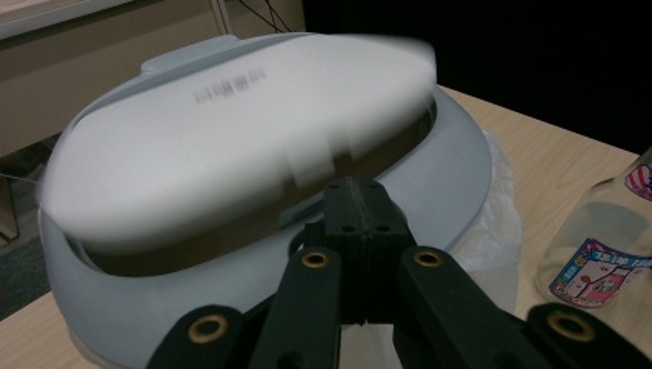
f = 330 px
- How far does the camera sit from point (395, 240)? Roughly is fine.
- 8 centimetres
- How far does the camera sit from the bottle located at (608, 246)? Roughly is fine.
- 25 centimetres
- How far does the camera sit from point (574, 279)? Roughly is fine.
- 29 centimetres
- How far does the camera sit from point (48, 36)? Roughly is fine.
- 115 centimetres
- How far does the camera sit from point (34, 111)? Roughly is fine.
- 124 centimetres
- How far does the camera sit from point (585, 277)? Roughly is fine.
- 28 centimetres
